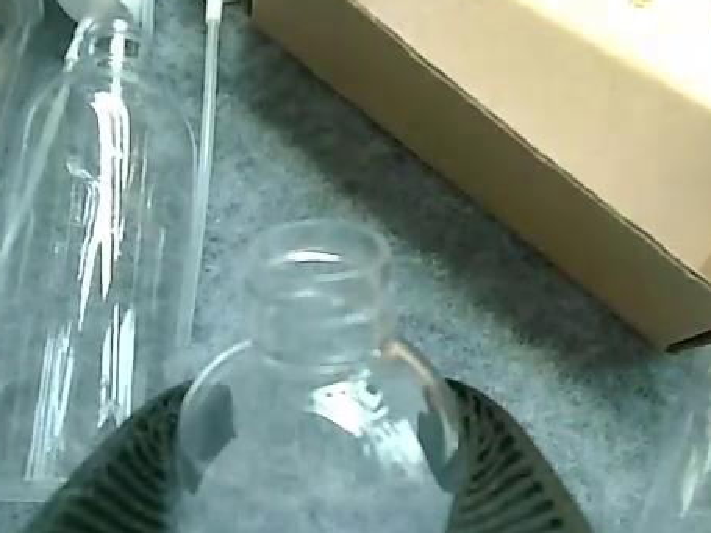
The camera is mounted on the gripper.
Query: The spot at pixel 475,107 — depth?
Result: 6.2 inches.
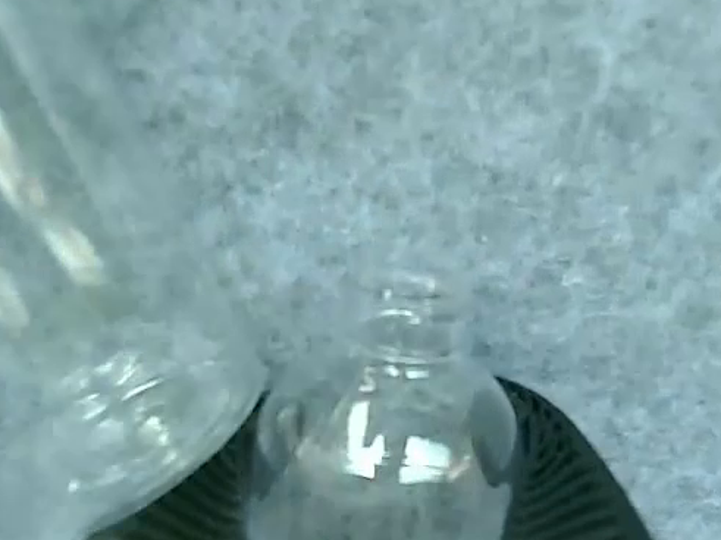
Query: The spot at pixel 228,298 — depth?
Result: 4.4 inches.
